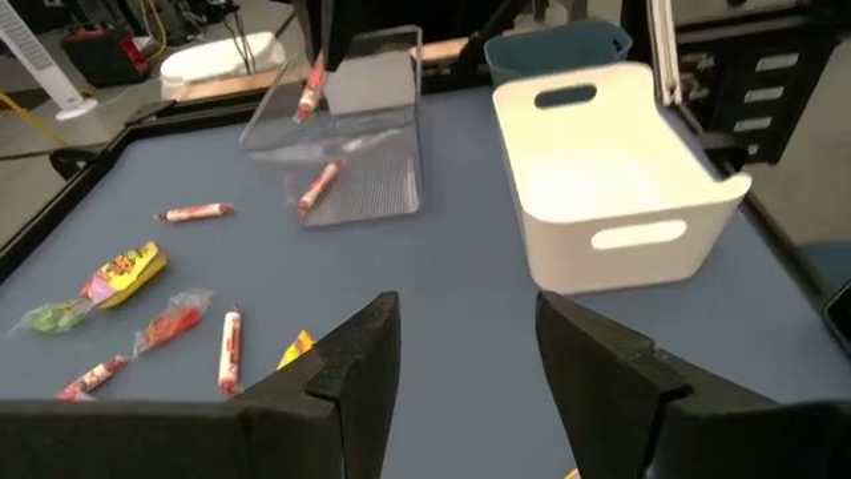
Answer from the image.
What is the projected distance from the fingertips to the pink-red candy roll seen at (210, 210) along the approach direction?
35.3 centimeters

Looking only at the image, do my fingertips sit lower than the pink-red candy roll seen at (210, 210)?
Yes

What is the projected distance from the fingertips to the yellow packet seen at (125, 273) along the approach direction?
26.9 centimeters

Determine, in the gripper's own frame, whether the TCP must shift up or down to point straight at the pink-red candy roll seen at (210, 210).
Down

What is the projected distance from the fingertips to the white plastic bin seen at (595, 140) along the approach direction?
33.1 centimeters

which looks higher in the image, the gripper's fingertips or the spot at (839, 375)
The gripper's fingertips

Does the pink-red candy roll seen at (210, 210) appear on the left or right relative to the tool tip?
Left

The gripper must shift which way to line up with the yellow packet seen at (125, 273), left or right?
Left

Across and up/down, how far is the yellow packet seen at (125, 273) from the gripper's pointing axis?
29.5 centimeters left, then 10.7 centimeters down

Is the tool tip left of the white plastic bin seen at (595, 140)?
Yes

